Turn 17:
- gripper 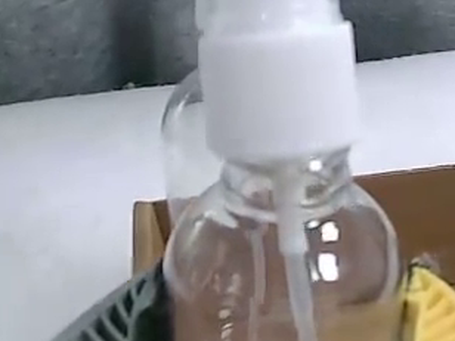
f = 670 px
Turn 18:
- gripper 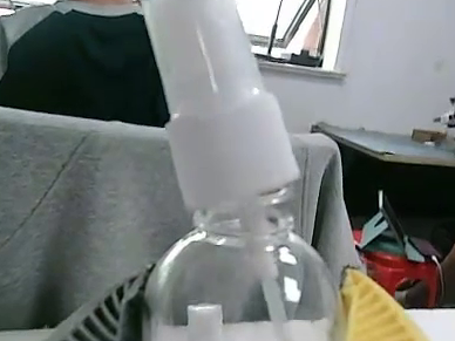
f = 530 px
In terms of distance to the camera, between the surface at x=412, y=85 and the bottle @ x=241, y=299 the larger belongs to the surface at x=412, y=85.
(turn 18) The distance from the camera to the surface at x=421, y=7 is 97.9 inches.
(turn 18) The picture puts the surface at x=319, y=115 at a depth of 97.1 inches.
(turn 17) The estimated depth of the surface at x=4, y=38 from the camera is 13.7 inches.
